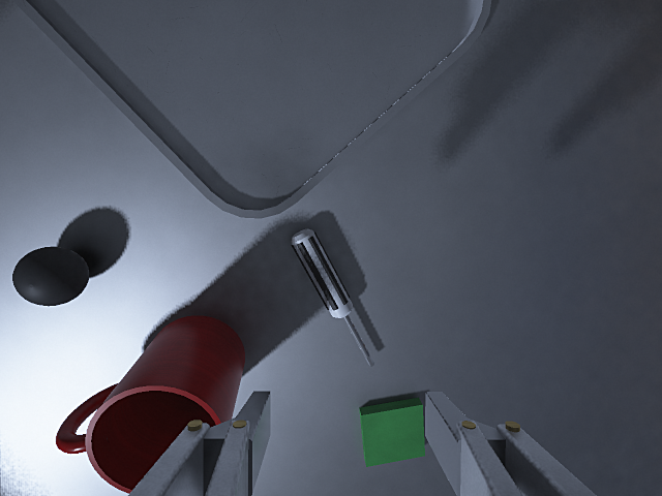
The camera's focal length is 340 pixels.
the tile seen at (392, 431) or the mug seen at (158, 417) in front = The mug
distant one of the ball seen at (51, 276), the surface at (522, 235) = The surface at (522, 235)
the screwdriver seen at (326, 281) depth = 253 mm
